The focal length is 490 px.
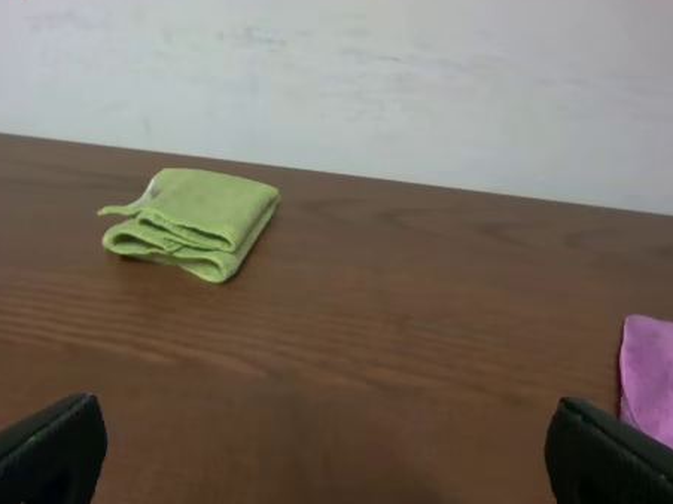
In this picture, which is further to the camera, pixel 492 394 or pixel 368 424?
pixel 492 394

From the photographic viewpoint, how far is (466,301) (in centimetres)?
42.5

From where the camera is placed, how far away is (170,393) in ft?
0.996

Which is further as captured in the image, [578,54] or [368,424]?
[578,54]

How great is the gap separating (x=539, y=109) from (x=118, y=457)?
1.883 ft

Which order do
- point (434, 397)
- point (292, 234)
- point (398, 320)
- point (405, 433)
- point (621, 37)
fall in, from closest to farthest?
1. point (405, 433)
2. point (434, 397)
3. point (398, 320)
4. point (292, 234)
5. point (621, 37)

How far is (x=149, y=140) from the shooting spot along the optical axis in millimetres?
645

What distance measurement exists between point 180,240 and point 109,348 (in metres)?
0.105

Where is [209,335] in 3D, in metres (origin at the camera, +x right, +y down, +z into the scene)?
(-0.093, 0.061, 0.351)

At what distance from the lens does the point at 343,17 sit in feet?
1.843

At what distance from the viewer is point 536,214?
591 mm

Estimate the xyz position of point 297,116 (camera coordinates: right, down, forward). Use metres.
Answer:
(-0.051, -0.174, 0.618)

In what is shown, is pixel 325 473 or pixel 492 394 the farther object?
pixel 492 394

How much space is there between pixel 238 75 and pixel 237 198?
0.220 meters

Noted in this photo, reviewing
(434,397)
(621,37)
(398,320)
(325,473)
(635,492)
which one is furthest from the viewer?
(621,37)

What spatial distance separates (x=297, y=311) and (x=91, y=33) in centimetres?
46.5

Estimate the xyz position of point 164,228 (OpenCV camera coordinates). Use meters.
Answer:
(-0.143, -0.020, 0.396)

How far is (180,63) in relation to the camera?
0.597 meters

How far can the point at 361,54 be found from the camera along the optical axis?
0.579m

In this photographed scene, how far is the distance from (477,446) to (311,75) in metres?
0.464

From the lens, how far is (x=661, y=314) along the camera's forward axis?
1.448ft

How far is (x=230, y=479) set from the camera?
10.26 inches

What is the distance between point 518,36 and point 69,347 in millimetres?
555
